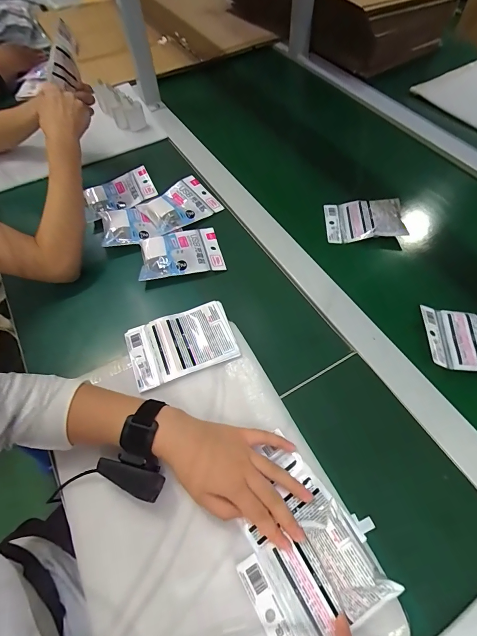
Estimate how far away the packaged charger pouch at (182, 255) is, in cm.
58.3
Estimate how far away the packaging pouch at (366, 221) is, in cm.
62.2
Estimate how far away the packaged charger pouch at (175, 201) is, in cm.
63.4
